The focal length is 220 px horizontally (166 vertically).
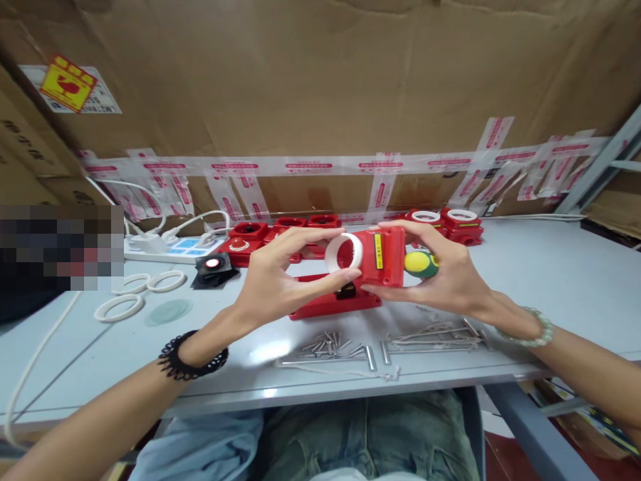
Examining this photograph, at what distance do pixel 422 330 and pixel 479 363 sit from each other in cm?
6.6

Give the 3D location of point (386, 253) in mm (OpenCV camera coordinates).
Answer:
(57, 15, 189)

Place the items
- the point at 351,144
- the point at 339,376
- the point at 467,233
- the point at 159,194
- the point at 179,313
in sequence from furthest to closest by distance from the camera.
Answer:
the point at 159,194 > the point at 467,233 > the point at 351,144 > the point at 179,313 > the point at 339,376

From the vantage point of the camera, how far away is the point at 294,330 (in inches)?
11.25

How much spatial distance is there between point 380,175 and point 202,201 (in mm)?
373

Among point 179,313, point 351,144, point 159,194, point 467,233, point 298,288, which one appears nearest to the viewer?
point 298,288

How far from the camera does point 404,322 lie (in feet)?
0.94

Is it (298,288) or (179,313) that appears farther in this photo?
(179,313)

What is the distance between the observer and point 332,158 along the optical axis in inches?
15.72

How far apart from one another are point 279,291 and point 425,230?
0.14 metres

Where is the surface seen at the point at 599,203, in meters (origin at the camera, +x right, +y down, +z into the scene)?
(0.651, -0.113, 0.474)

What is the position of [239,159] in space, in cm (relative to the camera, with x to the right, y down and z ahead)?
(-14.1, -19.0, 41.0)

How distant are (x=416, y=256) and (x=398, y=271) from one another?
2.2 centimetres

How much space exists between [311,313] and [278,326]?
46 mm

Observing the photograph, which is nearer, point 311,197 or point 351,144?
point 351,144

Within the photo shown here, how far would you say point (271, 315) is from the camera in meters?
0.19

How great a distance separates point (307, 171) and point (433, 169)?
9.61 inches

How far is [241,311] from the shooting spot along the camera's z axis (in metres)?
0.20

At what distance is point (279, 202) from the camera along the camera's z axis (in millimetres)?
494

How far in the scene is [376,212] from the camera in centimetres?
52.2

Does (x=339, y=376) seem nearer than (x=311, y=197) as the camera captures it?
Yes

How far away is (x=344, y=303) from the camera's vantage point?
0.32 m

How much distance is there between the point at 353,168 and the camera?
1.353 ft
